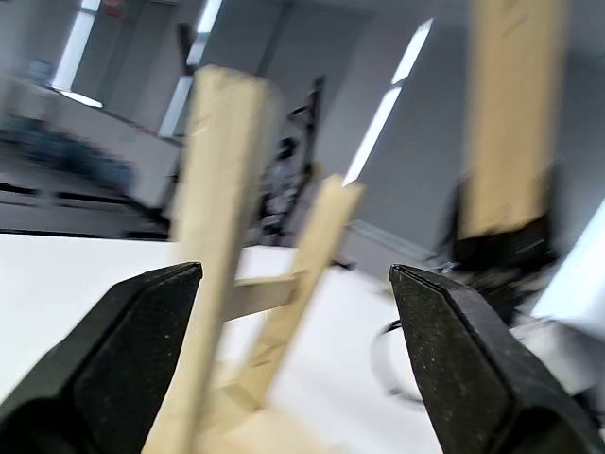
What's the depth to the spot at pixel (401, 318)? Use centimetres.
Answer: 9.2 centimetres.
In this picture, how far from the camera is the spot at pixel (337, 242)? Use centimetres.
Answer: 27.0 centimetres.
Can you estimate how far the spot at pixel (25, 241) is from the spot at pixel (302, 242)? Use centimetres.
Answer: 39.2 centimetres.
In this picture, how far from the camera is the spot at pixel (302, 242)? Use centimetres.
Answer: 27.2 centimetres.
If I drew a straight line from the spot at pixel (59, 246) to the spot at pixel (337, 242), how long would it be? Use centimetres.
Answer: 41.2 centimetres.
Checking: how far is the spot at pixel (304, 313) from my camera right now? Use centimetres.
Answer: 26.9 centimetres.
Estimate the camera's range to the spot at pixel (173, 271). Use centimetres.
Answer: 8.3 centimetres.
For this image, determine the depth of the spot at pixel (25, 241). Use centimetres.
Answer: 38.6 centimetres.
